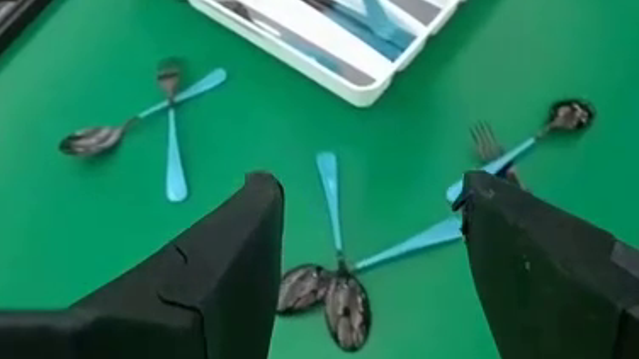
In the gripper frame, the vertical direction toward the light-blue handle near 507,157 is down.
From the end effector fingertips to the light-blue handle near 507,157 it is 39.8cm.
